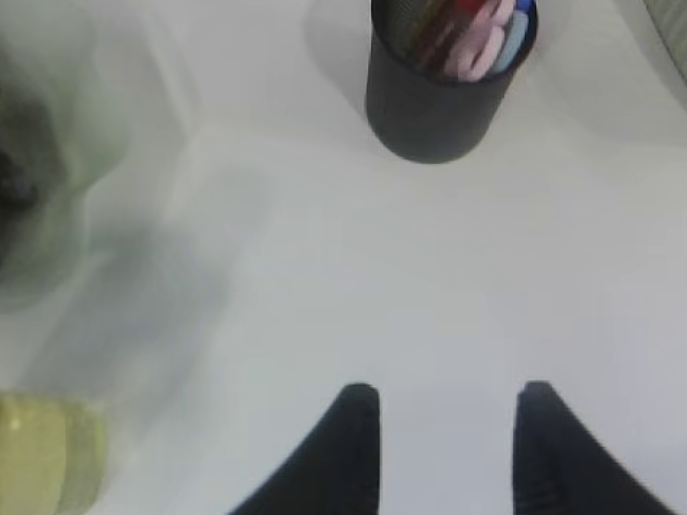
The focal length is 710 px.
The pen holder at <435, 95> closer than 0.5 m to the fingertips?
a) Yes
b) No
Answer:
a
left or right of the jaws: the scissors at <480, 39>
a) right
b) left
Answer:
a
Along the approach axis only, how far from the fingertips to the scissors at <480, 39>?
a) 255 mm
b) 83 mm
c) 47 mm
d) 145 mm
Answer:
a
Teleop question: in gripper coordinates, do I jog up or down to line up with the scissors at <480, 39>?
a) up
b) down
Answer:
a
